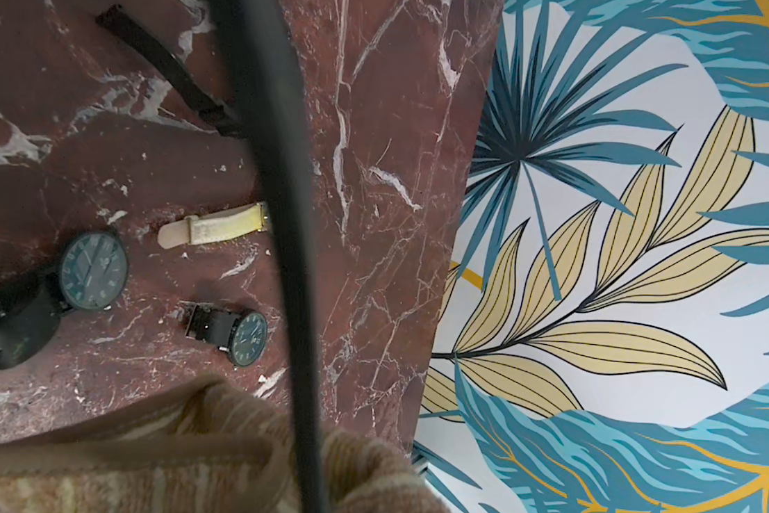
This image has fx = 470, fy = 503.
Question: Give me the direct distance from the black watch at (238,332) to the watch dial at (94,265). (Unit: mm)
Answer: I'd say 116 mm.

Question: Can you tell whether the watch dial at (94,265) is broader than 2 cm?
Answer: yes

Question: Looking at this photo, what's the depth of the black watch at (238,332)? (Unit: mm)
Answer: The camera is 336 mm from the black watch at (238,332).

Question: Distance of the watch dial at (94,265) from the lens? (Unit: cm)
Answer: Approximately 24.4 cm.

